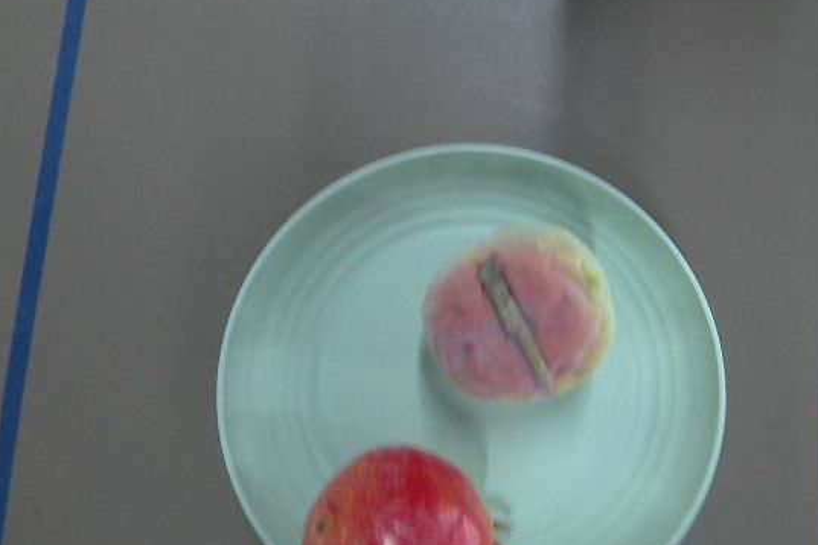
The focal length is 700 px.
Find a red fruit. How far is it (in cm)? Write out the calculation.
Pixel: (402, 519)
Edges: (308, 516), (491, 516)
Apparent size = 491 - 308 = 183 px
Real size ~ 7.3 cm
Distance = focal length * real size / apparent size = 700 * 7.3 / 183 = 27.9 cm
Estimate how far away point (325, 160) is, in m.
0.353
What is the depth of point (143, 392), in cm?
34.0
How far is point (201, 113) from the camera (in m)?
0.357
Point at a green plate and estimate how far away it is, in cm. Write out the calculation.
Pixel: (594, 474)
Edges: (220, 366), (721, 366)
Apparent size = 721 - 220 = 501 px
Real size ~ 22.7 cm
Distance = focal length * real size / apparent size = 700 * 22.7 / 501 = 31.7 cm
